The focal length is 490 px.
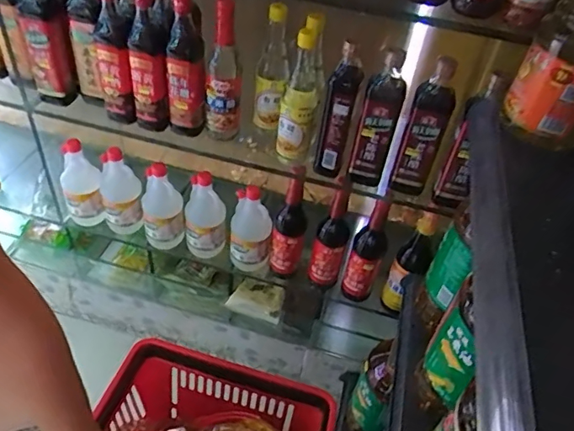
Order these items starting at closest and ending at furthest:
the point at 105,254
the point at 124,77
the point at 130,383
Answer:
the point at 130,383
the point at 124,77
the point at 105,254

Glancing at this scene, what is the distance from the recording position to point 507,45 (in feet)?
2.26

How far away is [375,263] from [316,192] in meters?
0.38

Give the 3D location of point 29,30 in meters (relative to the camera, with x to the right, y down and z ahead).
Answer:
(-0.468, -0.335, 0.890)

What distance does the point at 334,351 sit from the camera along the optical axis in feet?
4.21

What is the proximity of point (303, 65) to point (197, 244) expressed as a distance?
0.51 metres

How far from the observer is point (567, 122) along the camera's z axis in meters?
0.59

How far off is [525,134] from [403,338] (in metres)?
0.48

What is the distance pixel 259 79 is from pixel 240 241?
36.4 centimetres

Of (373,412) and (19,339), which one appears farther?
(373,412)

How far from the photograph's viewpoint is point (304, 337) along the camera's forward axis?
1.29m

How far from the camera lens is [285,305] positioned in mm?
1248

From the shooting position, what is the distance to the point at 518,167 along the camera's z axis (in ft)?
2.28

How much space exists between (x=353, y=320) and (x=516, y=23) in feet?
2.42

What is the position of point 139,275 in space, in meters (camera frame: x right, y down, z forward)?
(-0.400, 0.163, 1.326)

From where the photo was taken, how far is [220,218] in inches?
42.51

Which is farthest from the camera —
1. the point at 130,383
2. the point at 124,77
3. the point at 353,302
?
the point at 353,302

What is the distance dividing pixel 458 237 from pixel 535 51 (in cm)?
29.1

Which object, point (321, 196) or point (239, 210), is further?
point (321, 196)

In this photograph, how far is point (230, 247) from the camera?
1117mm

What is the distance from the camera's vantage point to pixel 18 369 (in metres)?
0.34

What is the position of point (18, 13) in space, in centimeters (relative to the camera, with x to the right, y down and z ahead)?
(-48.5, -36.4, 88.5)

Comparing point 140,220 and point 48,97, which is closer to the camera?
point 48,97
